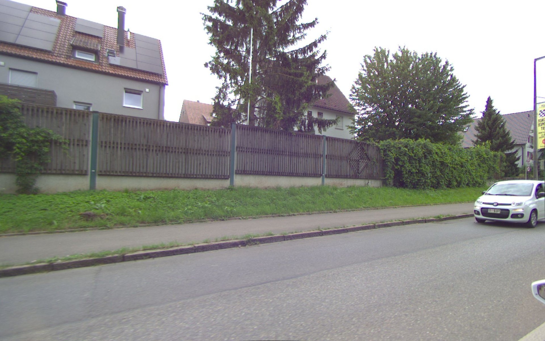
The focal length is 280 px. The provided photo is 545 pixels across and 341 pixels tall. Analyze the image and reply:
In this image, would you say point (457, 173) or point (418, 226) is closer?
point (418, 226)

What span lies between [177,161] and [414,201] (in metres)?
11.6

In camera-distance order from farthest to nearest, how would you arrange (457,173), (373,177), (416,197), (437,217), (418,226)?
1. (457,173)
2. (373,177)
3. (416,197)
4. (437,217)
5. (418,226)

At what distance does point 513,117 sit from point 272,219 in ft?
196

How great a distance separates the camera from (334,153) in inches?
581

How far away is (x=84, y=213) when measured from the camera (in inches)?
290

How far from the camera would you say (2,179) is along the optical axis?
27.1 feet

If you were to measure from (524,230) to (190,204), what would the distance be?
33.2 ft

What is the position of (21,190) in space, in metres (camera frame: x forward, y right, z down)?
(8.43, -7.63, 0.51)

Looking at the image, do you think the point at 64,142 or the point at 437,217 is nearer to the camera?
the point at 64,142

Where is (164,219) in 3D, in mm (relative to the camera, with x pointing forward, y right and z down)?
(8121, -3196, 1300)

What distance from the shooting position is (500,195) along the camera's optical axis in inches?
388

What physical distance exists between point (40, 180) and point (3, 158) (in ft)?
3.47

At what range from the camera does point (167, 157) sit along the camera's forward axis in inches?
413

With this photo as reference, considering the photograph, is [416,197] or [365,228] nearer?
[365,228]

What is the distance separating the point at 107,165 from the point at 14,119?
268 cm

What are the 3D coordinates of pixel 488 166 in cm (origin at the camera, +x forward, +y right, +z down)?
(2329, 1783, -49)

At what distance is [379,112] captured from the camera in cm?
2418

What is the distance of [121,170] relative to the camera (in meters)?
9.78

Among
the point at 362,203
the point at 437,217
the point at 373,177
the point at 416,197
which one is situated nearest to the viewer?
the point at 437,217

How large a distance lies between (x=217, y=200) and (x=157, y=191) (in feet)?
7.19

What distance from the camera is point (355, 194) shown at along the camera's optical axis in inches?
523

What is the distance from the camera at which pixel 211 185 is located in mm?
11517
